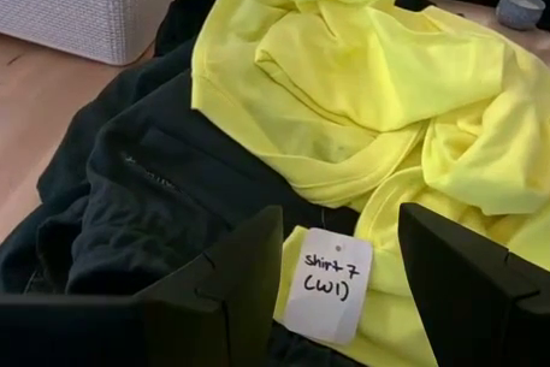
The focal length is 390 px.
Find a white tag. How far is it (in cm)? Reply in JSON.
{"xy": [326, 286], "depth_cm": 18.7}
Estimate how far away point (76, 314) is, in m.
0.035
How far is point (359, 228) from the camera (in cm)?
20.5
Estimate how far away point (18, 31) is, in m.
0.393
